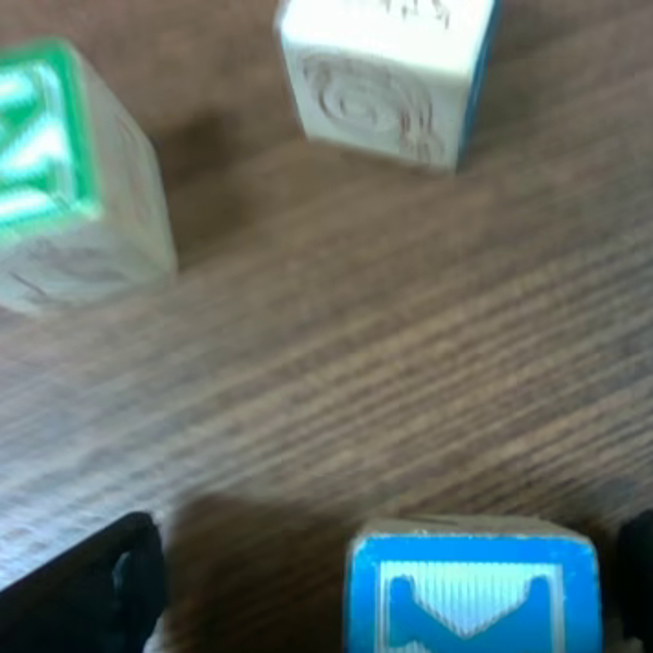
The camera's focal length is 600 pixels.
finger-to-white cube located at (385,56) gap ... 7.5 cm
jaw tip to the blue-bordered cube located at (469,587) distance ... 2.6 cm
